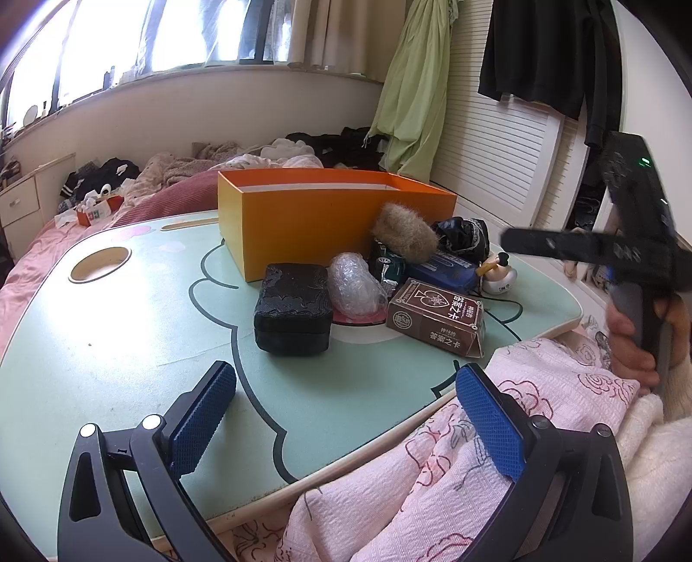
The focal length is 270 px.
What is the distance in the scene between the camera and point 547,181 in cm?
62.8

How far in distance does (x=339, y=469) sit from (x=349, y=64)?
1526 millimetres

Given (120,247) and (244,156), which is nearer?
(120,247)

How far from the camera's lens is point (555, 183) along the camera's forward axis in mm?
613

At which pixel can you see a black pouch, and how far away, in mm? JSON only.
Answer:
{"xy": [294, 315], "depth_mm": 118}

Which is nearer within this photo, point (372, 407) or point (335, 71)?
point (372, 407)

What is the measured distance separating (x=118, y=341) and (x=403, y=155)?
3.764 ft

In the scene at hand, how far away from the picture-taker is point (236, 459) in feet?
0.266

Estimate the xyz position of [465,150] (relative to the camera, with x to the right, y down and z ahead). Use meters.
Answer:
(0.504, -0.583, 0.908)

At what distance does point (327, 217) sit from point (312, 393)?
0.403ft

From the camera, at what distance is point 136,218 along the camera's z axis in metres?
0.291

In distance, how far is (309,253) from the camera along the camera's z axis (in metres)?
0.196

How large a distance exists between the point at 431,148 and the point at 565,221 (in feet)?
2.004

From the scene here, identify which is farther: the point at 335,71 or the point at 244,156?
the point at 335,71

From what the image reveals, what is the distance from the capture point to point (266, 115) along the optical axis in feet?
3.635

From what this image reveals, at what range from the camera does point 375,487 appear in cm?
7.3

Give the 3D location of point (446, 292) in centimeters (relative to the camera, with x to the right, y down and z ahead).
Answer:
(6.8, 0.1, 16.7)

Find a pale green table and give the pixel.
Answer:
(108, 346)

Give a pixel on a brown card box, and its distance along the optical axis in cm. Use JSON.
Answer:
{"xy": [437, 315], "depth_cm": 14.5}

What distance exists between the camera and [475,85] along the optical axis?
0.737 m
